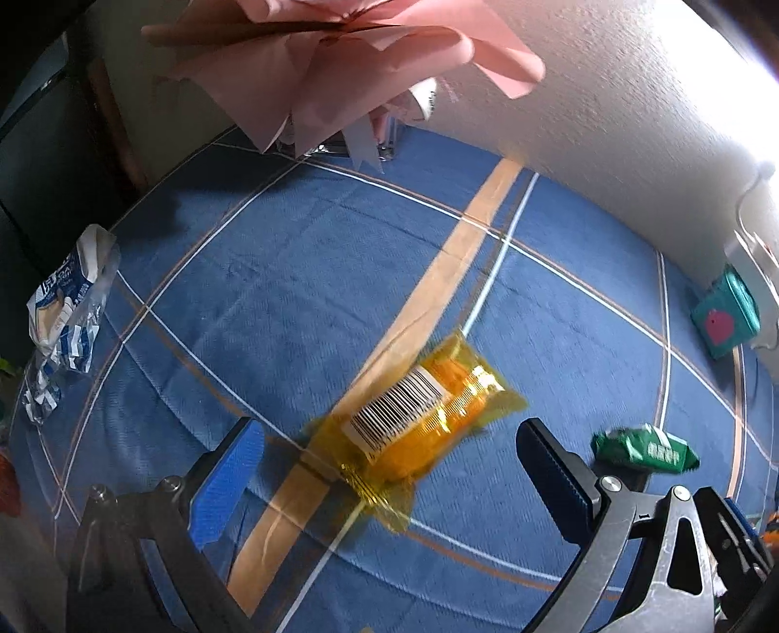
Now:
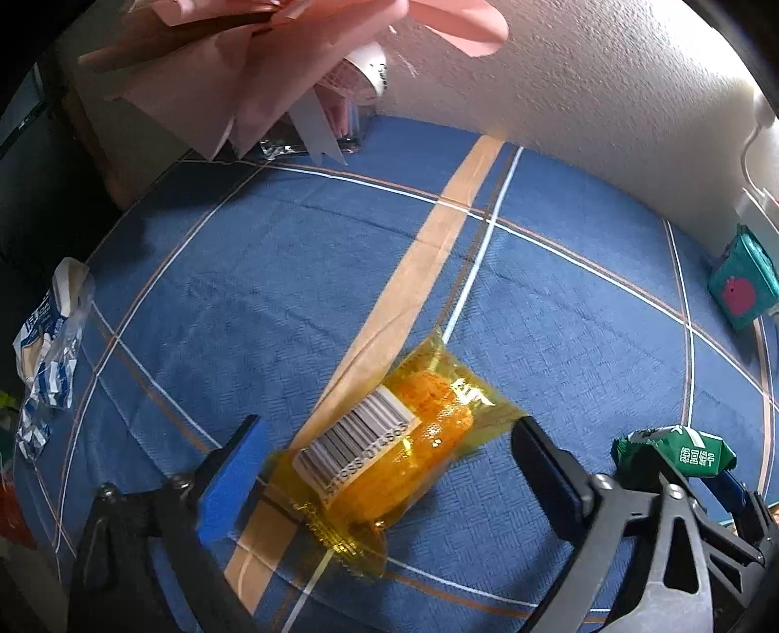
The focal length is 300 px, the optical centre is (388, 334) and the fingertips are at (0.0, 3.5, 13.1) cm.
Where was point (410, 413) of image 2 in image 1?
[443, 389]
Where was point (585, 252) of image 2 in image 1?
[582, 275]
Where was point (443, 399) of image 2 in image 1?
[467, 380]
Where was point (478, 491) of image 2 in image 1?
[483, 463]
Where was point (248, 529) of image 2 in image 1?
[280, 491]
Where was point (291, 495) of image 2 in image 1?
[334, 456]
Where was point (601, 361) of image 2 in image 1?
[587, 367]
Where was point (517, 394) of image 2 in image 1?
[517, 386]
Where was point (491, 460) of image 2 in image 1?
[494, 438]
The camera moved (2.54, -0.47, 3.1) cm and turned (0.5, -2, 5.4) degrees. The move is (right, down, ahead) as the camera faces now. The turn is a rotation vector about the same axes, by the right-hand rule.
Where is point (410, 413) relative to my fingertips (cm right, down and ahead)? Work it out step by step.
Match in image 1: (443, 389)
Lens distortion: small
Without the rotation = (443, 389) rotated by (-0.5, 2, -5.4) degrees = (459, 386)
Shift in x = 459 - 410 = 49 px
Pixels from centre = 459 - 388 = 71 px
Depth = (focal length · move right - pixels from centre · move ahead) / shift = (300 · 2.54 - 71 · 3.1) / 49 = (762 - 220.1) / 49 = 541.9 / 49 = 11.1 cm
Right of the camera = (x - centre x) · depth / focal length = (410 - 388) · 11.1 / 300 = 0.8 cm
Down from the camera = (y - centre y) · depth / focal length = (413 - 334) · 11.1 / 300 = 2.9 cm
Offset = (right, down, depth) - fingertips = (0.8, 2.9, 11.1) - (0.0, 3.5, 13.1) = (0.8, -0.6, -2.0) cm
Between the fingers? yes
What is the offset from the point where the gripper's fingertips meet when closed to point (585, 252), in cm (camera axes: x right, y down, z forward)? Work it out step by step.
Match in image 1: (582, 275)
Lens distortion: too large to triangulate
Estimated depth ≈ 19.1 cm
Right of the camera ≈ 15.4 cm
Down from the camera ≈ -6.4 cm
Offset = (right, down, depth) - fingertips = (15.4, -6.4, 19.1) - (0.0, 3.5, 13.1) = (15.4, -9.9, 6.0) cm
Between the fingers? no
